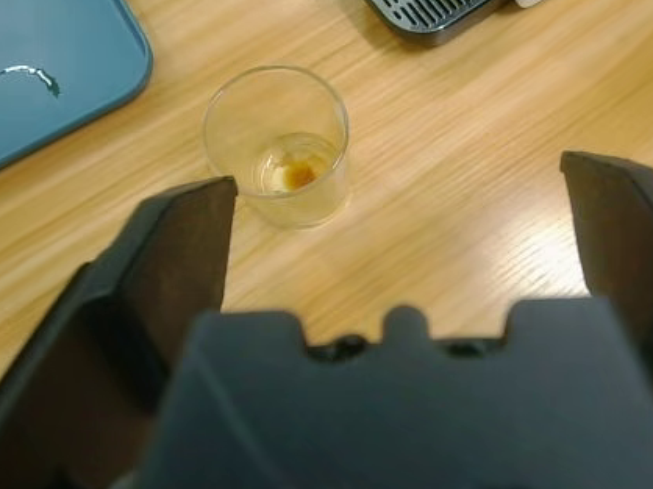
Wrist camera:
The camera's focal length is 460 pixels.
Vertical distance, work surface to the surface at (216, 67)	0.0 inches
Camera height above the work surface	11.7 inches
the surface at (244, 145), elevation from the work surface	0.7 inches
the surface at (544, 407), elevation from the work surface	9.7 inches
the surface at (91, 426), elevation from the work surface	8.6 inches
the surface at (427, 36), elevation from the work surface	0.7 inches
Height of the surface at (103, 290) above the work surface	8.7 inches
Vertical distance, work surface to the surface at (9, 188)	0.0 inches
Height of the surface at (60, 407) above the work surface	8.8 inches
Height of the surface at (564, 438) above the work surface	9.8 inches
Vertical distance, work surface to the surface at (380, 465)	9.8 inches
